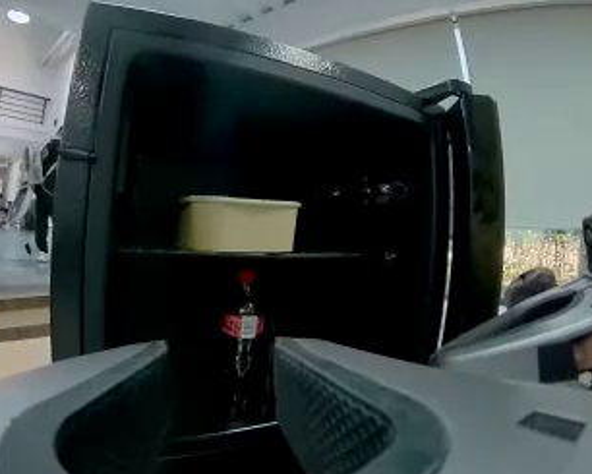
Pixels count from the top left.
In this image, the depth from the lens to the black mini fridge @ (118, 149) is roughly 15.3 cm.
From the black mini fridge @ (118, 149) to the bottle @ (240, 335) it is 32.8 cm.
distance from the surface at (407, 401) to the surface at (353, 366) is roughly 2.1 cm
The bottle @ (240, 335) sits 41.3 cm from the camera.
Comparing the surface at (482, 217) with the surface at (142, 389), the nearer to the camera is the surface at (142, 389).
